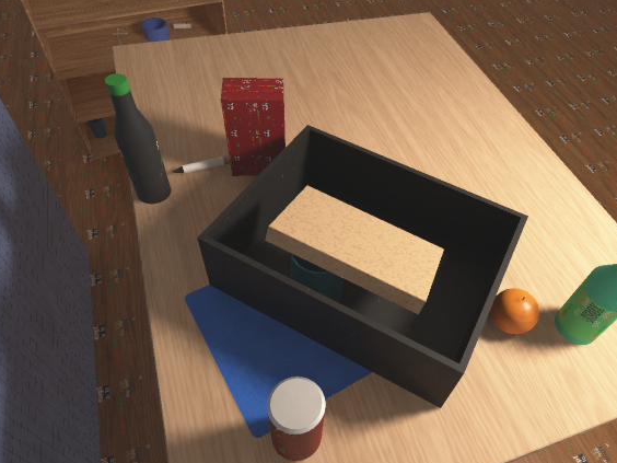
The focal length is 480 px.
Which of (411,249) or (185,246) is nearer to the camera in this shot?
(411,249)

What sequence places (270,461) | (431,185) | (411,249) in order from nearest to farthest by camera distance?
(270,461)
(411,249)
(431,185)

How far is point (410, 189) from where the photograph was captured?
809mm

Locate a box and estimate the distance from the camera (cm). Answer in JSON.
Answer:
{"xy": [253, 123], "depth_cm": 84.5}

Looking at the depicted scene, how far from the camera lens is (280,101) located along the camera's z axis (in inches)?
32.02

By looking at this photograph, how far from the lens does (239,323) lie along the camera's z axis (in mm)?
734

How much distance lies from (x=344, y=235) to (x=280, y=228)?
0.090m

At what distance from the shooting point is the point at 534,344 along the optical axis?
2.348 feet

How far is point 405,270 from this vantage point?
64.1 cm

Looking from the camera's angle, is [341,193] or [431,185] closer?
[431,185]

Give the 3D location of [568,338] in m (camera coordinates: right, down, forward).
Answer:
(0.408, 0.168, 0.718)

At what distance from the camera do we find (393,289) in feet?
2.019

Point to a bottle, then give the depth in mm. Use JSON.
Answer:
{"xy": [601, 300], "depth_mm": 635}

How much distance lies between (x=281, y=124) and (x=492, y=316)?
0.477 m

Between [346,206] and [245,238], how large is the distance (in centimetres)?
18.3

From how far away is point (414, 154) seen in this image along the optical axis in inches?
39.04

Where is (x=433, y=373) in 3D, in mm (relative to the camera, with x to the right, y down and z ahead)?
(160, 182, 596)

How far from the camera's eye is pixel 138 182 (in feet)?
2.786

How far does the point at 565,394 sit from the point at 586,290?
0.156 meters
